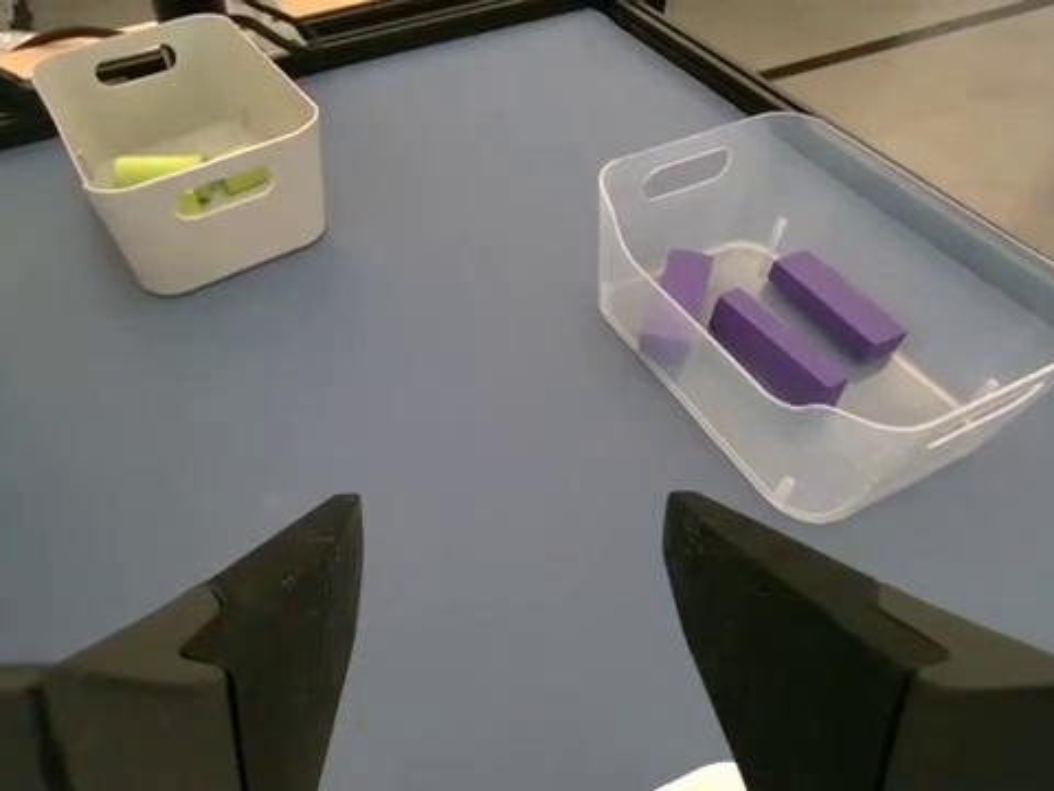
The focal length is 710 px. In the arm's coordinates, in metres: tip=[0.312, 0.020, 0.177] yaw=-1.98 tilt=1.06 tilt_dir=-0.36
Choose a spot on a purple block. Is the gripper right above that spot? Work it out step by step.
Purple block: pixel (798, 372)
Where the gripper would land: (518, 786)
Gap right in the image: about 0.146 m
Gap up in the image: about 0.173 m
Image right, in the arm's axes = (cos(yaw), sin(yaw)) = (cos(-1.98), sin(-1.98)) = (-0.398, -0.917)
Image up, in the arm's axes = (-sin(yaw), cos(yaw)) = (0.917, -0.398)
Move = gap right * image right + gap up * image up = 0.146 * (-0.398, -0.917) + 0.173 * (0.917, -0.398) = (0.101, -0.203) m
Goal = tip + move = (0.312, 0.020) + (0.101, -0.203) = (0.413, -0.183) m
Length of the move = sqrt(0.101^2 + (-0.203)^2) = 0.227 m
Lined up (within 0.02 m)? 0.227 >= 0.02, so no
